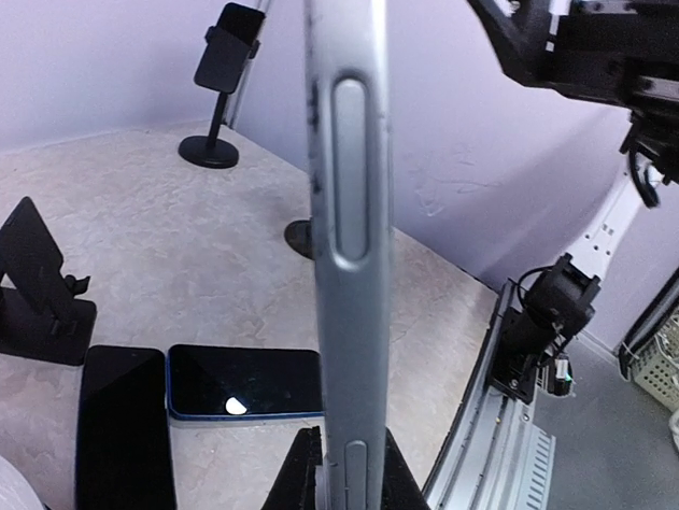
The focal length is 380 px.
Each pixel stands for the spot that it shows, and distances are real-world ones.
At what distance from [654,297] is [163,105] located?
1036mm

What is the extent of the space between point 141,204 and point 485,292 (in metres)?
0.544

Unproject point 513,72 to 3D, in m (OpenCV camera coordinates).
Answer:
(0.093, -0.097, 0.172)

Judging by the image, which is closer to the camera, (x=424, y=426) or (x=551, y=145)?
(x=424, y=426)

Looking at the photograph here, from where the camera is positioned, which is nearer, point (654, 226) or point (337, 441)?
point (337, 441)

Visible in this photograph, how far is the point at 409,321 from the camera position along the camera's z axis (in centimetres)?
46.9

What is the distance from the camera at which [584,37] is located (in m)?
0.141

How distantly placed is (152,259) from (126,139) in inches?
13.43

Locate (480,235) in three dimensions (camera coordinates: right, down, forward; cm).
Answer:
(26.5, -3.7, 68.3)

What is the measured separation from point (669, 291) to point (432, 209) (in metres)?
0.495

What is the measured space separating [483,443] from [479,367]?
0.120 m

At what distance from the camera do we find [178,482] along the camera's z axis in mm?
217

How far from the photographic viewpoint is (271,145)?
0.852m

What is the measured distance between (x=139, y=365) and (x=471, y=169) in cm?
60.7

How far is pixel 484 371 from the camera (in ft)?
1.428

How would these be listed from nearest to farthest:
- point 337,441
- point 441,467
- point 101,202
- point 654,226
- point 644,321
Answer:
1. point 337,441
2. point 441,467
3. point 101,202
4. point 654,226
5. point 644,321

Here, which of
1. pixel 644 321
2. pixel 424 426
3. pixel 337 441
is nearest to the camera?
pixel 337 441

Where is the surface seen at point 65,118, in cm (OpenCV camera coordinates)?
(-47.5, -23.5, 51.0)

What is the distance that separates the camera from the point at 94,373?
0.247 meters

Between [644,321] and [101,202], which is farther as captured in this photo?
[644,321]

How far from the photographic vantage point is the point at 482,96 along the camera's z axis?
1.958 ft

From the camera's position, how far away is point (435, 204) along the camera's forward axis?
2.328 ft

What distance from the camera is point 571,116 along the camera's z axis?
0.529 m
